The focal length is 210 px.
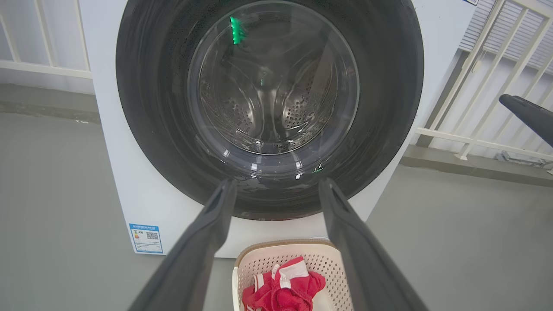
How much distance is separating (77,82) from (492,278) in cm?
221.0

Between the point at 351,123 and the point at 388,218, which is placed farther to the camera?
the point at 388,218

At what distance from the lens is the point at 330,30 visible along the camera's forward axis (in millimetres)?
353

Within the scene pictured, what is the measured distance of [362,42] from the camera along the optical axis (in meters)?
0.348

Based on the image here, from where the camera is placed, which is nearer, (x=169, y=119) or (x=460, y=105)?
(x=169, y=119)

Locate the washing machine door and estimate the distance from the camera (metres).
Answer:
[146, 108], 0.373 metres

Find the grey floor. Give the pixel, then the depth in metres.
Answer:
[51, 195], 0.664 metres

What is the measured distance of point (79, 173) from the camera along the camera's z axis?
77.4 cm

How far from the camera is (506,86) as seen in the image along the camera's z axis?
122.8cm

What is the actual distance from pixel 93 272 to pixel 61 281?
0.066 meters

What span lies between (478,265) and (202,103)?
1.239 meters

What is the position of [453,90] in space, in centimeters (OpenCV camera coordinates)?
(112.6, -47.8, 131.3)

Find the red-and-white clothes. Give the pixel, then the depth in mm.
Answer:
(281, 291), 474 mm

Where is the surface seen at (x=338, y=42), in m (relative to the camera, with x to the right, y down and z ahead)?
(0.105, -0.214, 0.364)

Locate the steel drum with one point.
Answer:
(267, 108)

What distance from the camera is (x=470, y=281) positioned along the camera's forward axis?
78.1 centimetres

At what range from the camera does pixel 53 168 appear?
29.96 inches

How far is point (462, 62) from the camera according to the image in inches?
47.56

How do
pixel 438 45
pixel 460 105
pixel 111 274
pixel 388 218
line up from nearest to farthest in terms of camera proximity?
pixel 438 45 < pixel 111 274 < pixel 388 218 < pixel 460 105

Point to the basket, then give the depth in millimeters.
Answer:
[285, 245], 561 millimeters

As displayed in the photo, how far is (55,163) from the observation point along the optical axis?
2.558 feet

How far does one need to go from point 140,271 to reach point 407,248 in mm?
958
